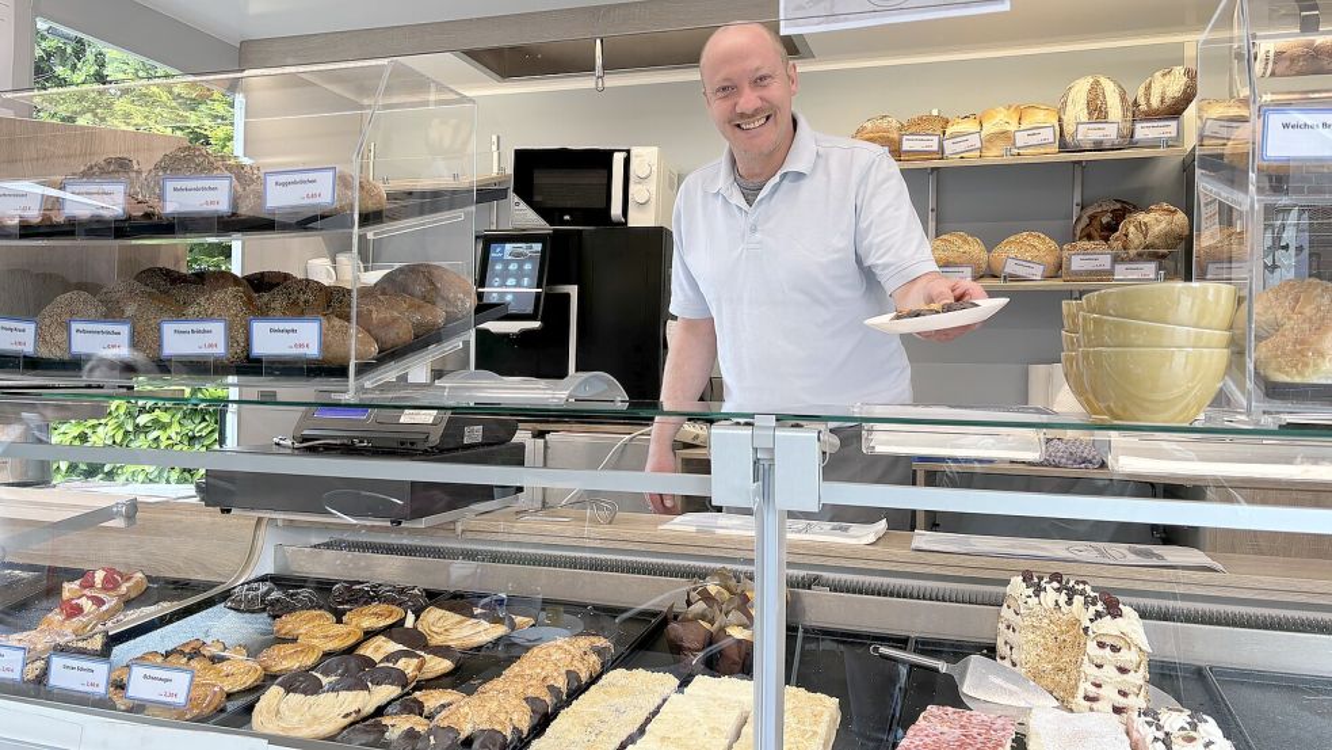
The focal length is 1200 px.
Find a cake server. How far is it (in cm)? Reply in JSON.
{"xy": [981, 681], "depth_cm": 164.2}
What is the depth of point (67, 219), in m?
1.808
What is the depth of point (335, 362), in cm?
162.5
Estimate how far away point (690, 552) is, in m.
1.927
